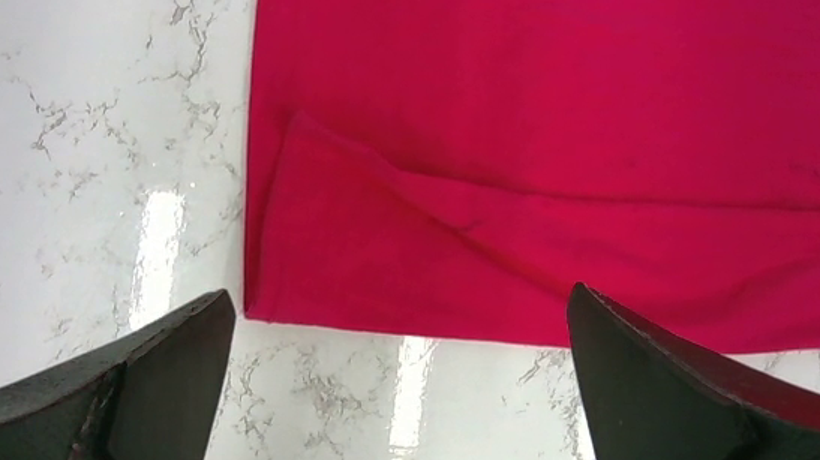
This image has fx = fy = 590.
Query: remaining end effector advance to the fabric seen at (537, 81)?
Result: 8.8 in ahead.
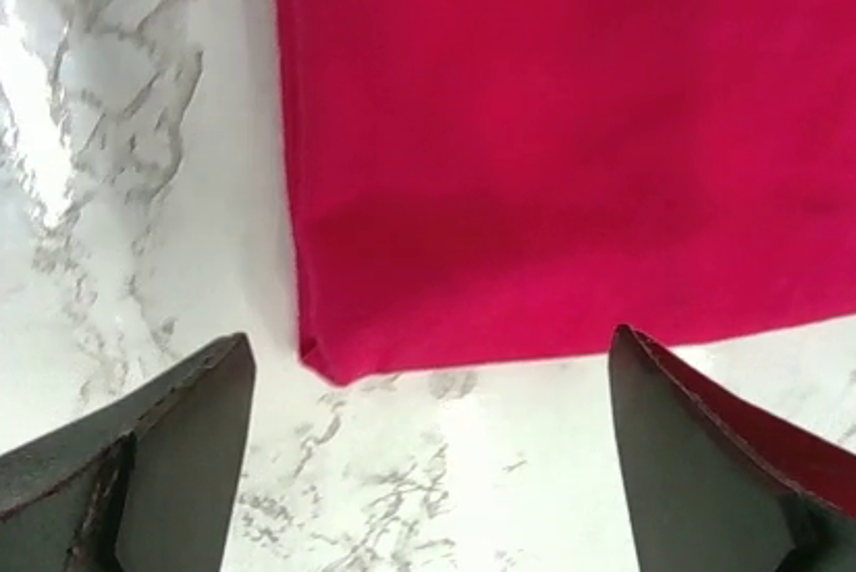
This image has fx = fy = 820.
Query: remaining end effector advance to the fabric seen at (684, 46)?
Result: 2.7 in ahead.
